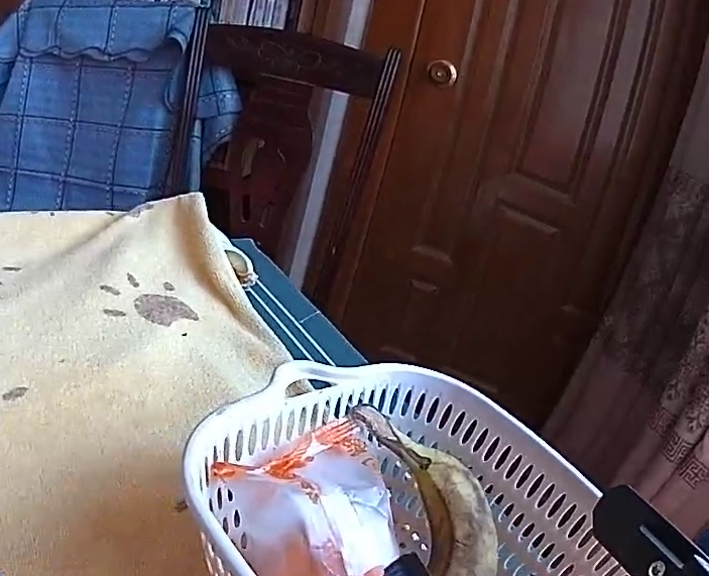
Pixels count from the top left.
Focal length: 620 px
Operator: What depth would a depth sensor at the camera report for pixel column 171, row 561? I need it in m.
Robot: That's 0.23 meters.
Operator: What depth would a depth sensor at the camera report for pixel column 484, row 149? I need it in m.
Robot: That's 1.51 meters.
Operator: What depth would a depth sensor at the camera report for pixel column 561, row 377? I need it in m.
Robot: That's 1.63 meters.
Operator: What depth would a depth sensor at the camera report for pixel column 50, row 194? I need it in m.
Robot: That's 1.24 meters.
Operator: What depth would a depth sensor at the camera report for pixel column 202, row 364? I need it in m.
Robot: That's 0.36 meters.
